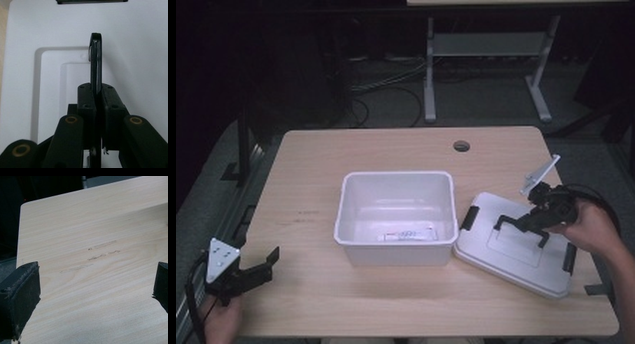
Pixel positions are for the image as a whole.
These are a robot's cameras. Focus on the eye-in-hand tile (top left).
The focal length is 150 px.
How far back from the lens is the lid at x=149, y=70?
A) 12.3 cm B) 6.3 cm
A
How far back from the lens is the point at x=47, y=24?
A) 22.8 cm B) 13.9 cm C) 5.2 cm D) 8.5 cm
B
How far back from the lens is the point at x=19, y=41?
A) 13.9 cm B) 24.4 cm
A
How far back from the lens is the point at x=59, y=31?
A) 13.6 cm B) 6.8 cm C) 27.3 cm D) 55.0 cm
A
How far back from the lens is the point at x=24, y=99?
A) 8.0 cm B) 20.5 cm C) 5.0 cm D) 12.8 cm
D
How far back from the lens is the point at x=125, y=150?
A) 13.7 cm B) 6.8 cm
B
